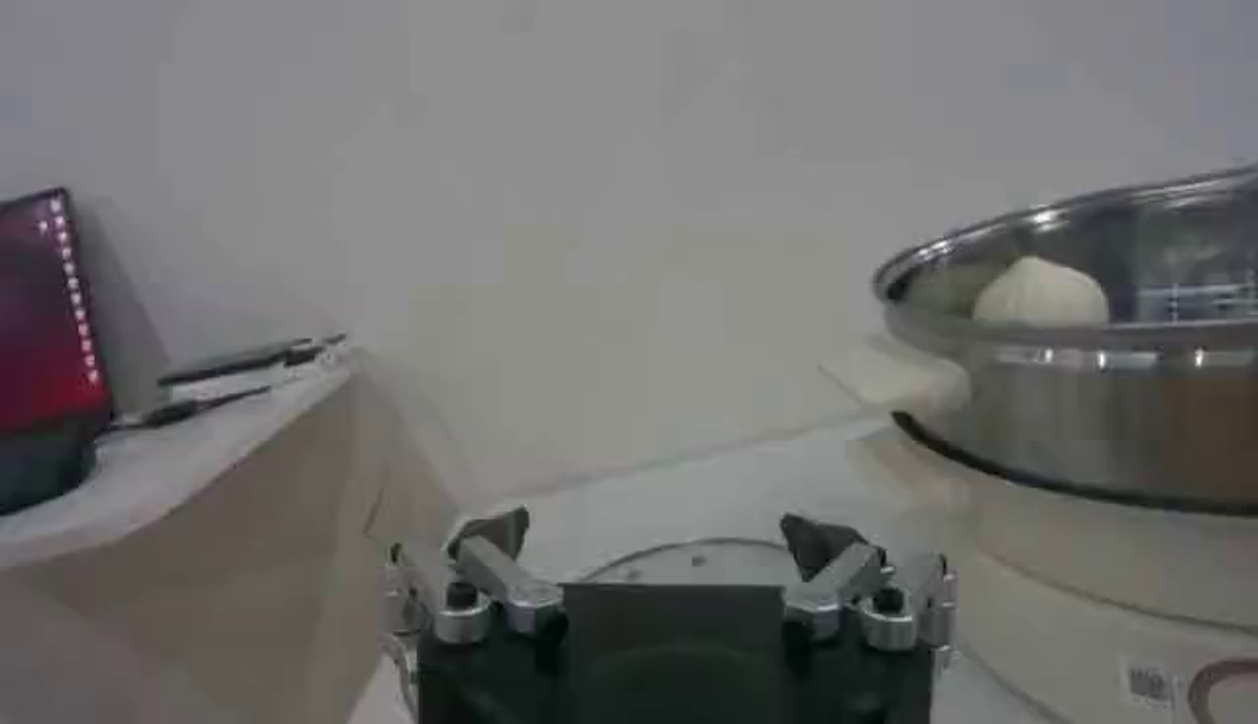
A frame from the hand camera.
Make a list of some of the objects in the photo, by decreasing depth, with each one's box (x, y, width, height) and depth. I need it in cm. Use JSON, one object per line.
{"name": "white steamed bun", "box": [973, 256, 138, 71], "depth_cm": 40.0}
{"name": "white electric cooker", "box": [849, 429, 409, 295], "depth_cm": 28.6}
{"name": "stainless steel steamer pot", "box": [829, 167, 429, 348], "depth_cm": 22.7}

